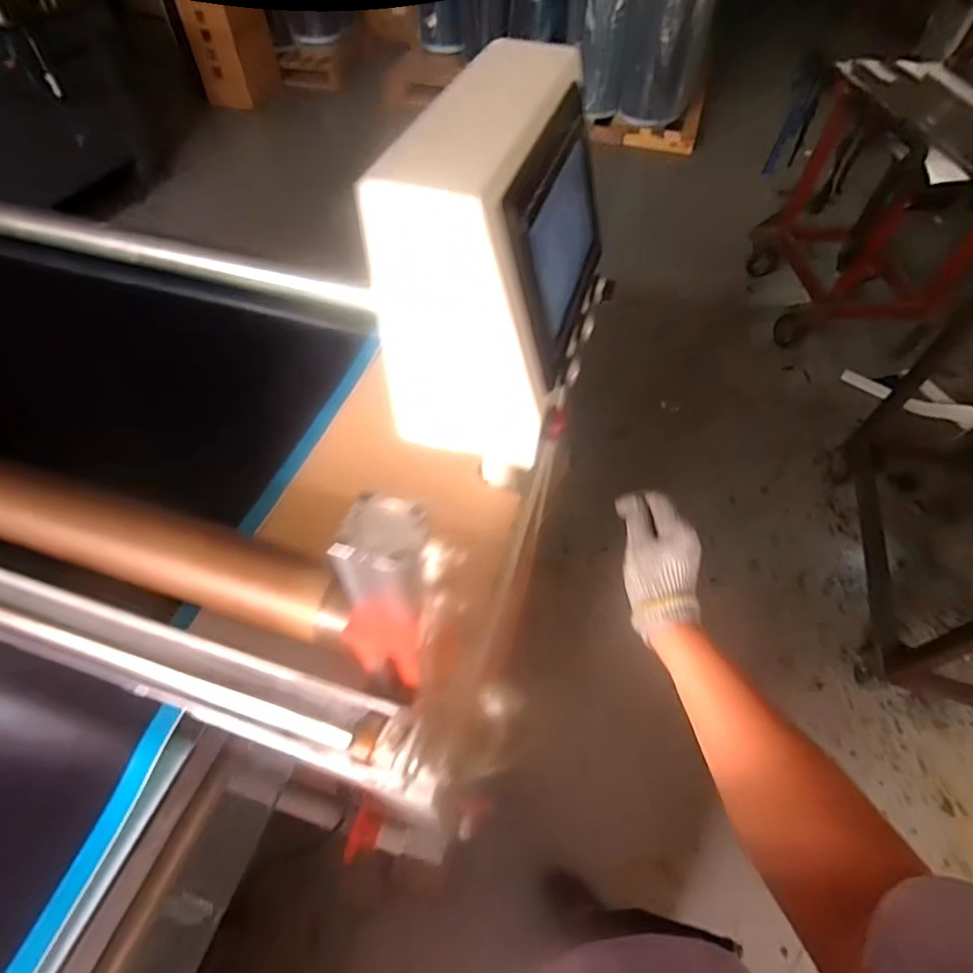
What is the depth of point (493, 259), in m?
0.36
